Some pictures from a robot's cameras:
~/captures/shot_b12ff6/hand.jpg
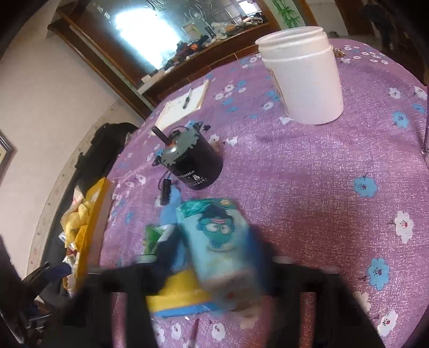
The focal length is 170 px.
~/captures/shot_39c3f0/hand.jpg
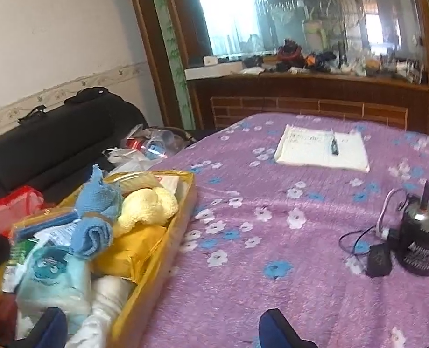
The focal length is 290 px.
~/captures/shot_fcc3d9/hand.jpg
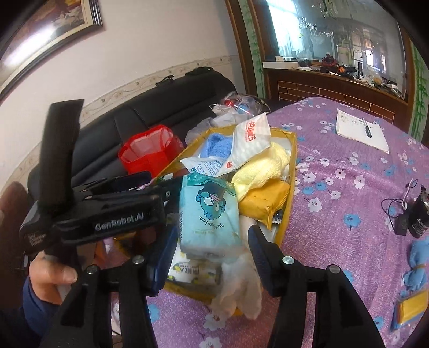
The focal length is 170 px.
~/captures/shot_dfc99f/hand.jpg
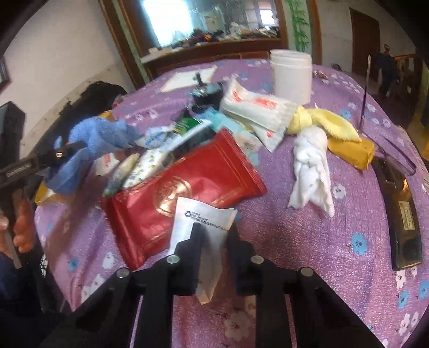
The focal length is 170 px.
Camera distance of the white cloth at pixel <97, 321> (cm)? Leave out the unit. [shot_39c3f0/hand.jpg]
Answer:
15.8
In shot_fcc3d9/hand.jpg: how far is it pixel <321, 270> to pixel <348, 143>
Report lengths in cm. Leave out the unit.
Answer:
37.7
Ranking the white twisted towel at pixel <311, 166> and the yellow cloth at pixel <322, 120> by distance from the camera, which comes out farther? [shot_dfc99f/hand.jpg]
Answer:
yellow cloth
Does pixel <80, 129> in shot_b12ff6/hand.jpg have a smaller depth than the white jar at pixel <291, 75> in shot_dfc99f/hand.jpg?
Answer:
no
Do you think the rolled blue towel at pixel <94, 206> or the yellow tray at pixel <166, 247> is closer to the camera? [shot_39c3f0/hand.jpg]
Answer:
rolled blue towel
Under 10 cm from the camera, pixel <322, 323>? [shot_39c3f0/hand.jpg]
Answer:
no
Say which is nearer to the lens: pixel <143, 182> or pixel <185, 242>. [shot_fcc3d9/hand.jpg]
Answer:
pixel <185, 242>
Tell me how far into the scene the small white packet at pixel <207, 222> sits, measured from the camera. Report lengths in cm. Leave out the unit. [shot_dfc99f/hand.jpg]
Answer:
11.9
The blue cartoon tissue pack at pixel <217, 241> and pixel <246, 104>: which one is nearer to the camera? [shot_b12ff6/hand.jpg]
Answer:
blue cartoon tissue pack at pixel <217, 241>
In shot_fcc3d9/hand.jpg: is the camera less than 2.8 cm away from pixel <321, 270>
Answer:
no
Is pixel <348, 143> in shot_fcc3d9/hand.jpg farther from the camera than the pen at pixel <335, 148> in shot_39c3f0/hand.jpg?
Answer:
no
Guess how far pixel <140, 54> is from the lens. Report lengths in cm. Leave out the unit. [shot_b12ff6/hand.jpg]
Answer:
107.6
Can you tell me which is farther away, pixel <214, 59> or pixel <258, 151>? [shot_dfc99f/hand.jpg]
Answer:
pixel <214, 59>
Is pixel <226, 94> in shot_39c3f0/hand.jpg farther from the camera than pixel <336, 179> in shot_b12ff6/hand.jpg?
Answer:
yes
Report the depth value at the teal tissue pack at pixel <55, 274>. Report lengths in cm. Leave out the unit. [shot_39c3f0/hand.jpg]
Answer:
18.6
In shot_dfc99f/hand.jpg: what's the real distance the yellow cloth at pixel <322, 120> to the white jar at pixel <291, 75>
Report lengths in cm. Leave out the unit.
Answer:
12.4
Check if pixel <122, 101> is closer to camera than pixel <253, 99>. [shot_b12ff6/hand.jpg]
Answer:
no
